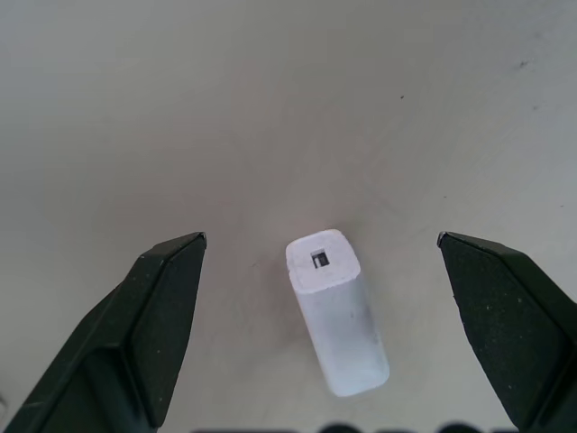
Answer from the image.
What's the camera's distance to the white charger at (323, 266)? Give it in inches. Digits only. 4.8
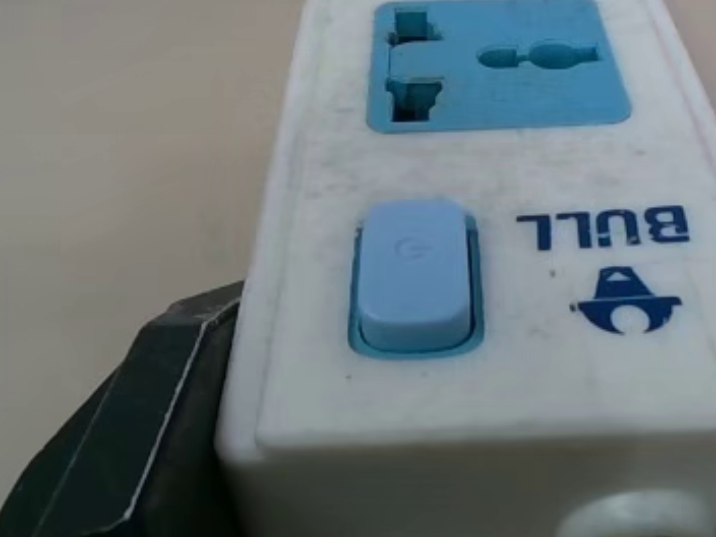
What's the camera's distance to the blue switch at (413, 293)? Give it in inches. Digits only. 2.8
